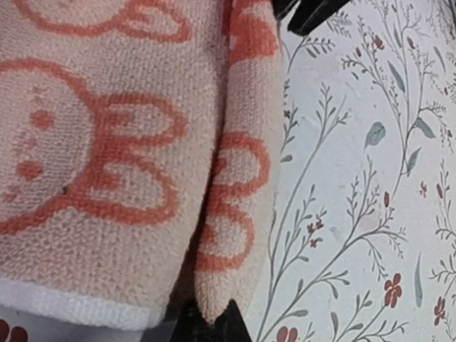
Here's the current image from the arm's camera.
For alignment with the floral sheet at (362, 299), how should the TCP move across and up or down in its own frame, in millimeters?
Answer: Right: 70 mm, down: 35 mm
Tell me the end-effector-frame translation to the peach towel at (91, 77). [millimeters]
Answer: Left: 34 mm, up: 65 mm, forward: 26 mm
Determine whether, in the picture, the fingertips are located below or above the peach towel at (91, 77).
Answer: Below
